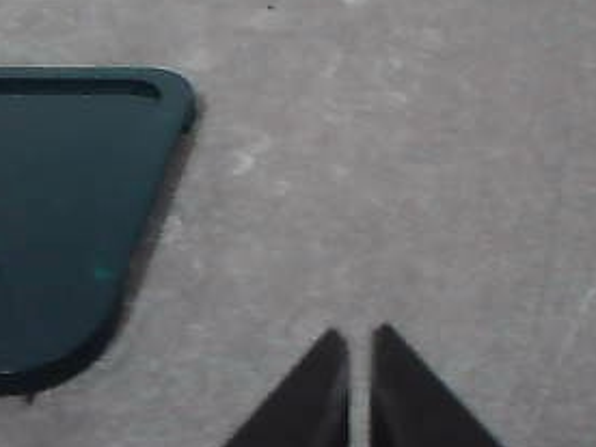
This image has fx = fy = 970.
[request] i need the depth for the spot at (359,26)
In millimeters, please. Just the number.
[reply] 431
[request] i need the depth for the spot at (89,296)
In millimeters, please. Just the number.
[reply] 297
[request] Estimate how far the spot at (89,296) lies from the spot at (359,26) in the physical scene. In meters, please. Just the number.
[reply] 0.195
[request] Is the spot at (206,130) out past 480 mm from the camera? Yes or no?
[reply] no
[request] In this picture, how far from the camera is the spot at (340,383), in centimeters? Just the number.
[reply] 10.8
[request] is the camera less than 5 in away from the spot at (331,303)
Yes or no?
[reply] no
